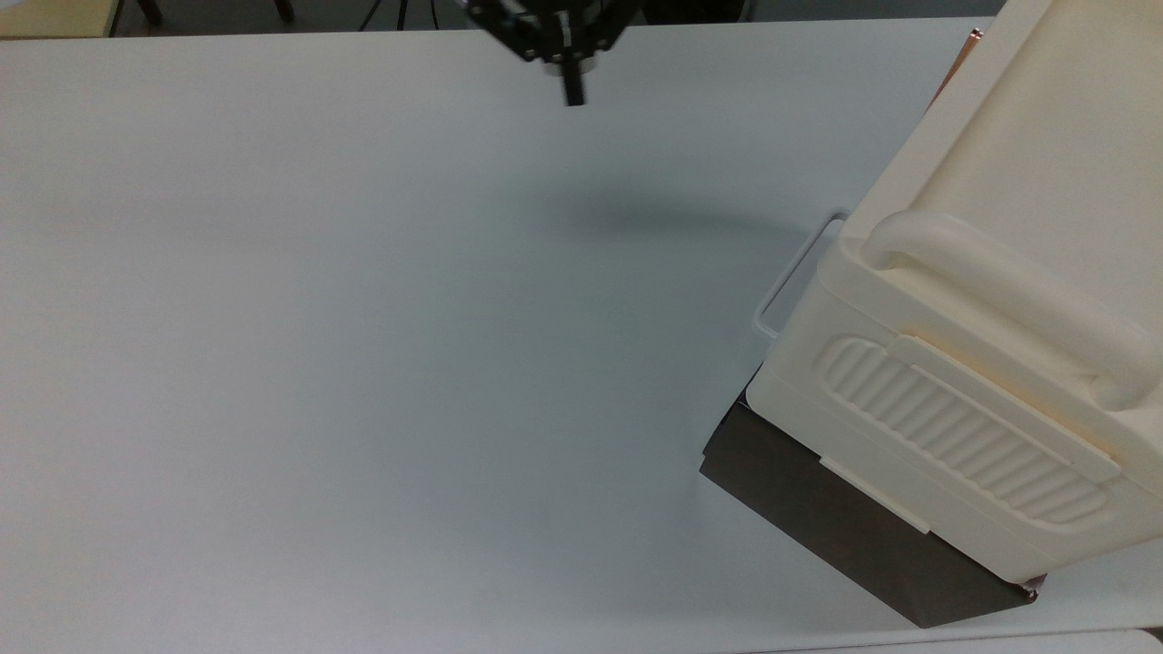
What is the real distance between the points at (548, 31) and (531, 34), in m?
0.028
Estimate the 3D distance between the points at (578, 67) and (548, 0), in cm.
5.8
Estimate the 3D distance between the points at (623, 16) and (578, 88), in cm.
6.6
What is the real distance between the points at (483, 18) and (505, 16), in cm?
1.8
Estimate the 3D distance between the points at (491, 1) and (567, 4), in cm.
5.3
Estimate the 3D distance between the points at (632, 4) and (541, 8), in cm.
6.1
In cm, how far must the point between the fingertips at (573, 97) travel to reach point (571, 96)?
0.2
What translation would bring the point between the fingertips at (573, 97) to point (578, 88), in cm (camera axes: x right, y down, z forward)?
0.4, -0.1, -1.9
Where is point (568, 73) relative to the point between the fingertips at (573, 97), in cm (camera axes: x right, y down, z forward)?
-0.4, -1.3, -1.9
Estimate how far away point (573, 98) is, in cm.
60.4
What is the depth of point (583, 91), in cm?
60.0
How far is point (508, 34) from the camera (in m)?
0.557
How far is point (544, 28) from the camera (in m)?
0.548
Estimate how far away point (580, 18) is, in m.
0.542
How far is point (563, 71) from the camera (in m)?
0.582
